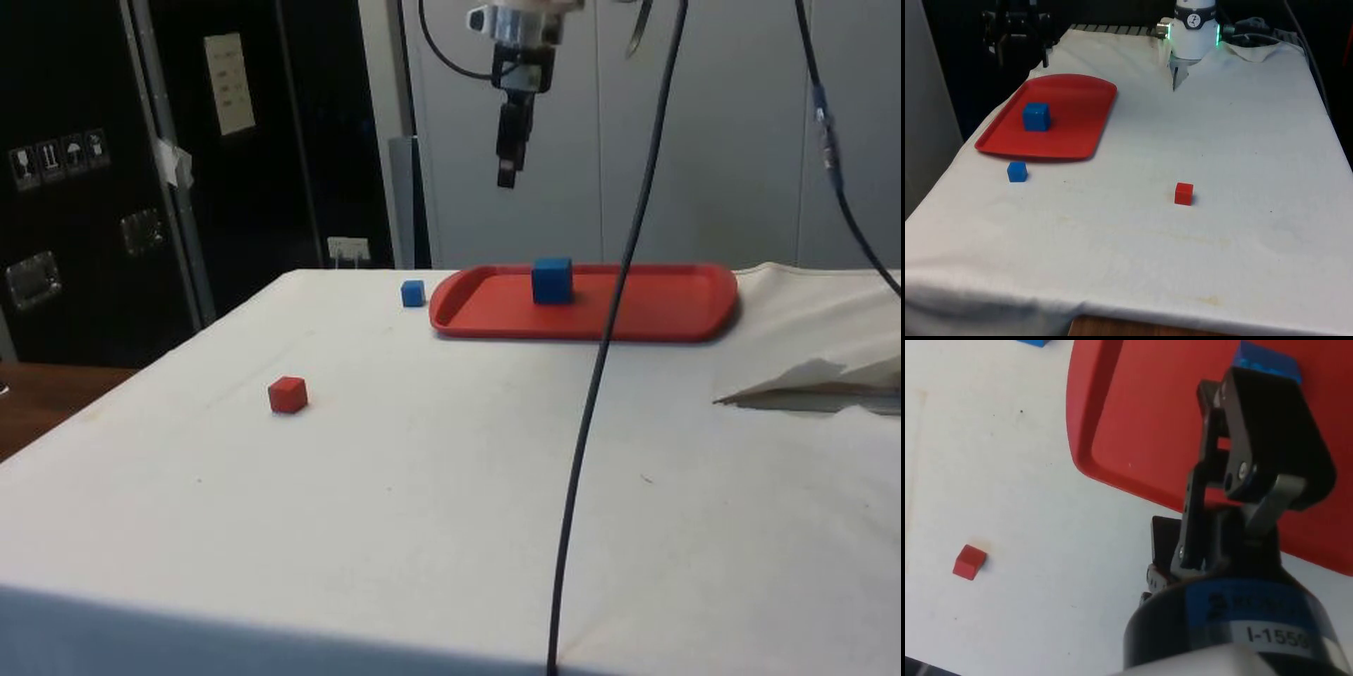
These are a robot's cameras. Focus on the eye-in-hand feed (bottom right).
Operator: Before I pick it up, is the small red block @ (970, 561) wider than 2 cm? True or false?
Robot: true
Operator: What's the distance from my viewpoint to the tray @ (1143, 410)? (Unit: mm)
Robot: roughly 411 mm
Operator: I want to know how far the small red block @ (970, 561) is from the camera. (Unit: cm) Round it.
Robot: roughly 55 cm
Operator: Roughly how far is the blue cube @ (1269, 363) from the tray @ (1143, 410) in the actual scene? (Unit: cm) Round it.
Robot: roughly 13 cm
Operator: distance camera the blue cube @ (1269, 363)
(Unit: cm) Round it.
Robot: roughly 33 cm
